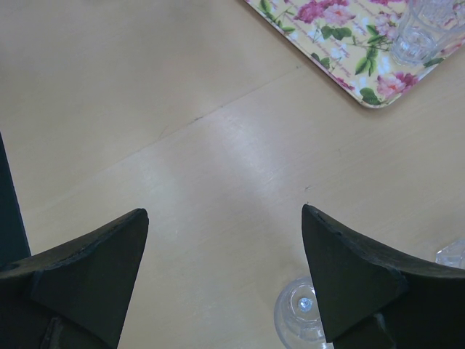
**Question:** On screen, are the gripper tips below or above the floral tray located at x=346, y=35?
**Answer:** In the photo, the gripper tips are below the floral tray located at x=346, y=35.

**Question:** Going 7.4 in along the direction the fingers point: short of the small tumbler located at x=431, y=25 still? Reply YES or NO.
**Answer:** YES

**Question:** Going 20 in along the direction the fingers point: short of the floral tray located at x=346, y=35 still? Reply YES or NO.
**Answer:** NO

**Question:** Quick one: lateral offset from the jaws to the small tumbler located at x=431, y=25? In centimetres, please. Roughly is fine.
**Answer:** Best guess: 24 cm right.

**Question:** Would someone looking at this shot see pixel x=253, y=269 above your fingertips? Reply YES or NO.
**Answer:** NO.

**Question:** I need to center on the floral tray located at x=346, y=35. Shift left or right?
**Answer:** Right, I think.

